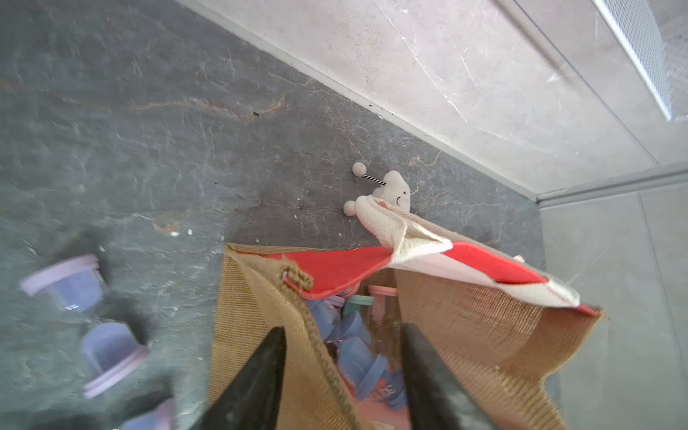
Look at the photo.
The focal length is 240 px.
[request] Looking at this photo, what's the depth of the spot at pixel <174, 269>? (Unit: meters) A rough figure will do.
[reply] It's about 0.25 meters away.
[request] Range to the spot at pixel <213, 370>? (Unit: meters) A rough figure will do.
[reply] Roughly 0.25 meters.
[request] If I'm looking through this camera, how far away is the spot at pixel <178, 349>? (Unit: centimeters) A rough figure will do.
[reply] Around 24 centimeters.
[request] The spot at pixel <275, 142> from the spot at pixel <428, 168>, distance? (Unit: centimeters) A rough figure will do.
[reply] I'd say 31 centimeters.
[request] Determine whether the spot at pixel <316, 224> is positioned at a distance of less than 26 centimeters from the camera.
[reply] no
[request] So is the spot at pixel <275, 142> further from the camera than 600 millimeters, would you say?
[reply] no
